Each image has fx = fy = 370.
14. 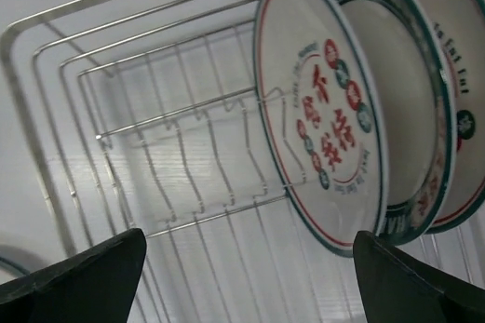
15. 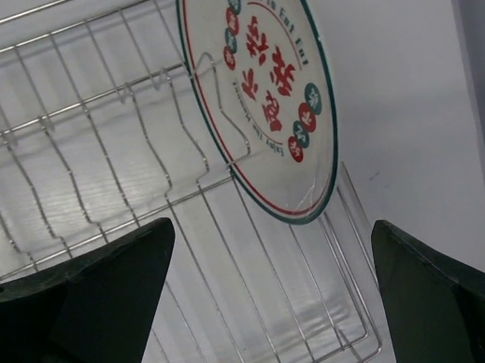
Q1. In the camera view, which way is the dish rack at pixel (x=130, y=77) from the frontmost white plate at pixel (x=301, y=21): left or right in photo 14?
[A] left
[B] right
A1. [A]

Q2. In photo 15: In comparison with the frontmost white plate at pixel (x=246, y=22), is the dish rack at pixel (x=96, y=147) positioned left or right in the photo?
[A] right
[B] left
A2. [B]

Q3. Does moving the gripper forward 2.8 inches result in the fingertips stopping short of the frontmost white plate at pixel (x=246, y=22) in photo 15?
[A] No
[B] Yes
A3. [B]

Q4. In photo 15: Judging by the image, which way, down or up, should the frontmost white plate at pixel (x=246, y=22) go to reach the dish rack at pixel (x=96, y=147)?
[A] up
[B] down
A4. [B]

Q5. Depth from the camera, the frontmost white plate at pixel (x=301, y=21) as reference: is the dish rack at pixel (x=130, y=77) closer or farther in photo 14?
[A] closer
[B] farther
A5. [B]

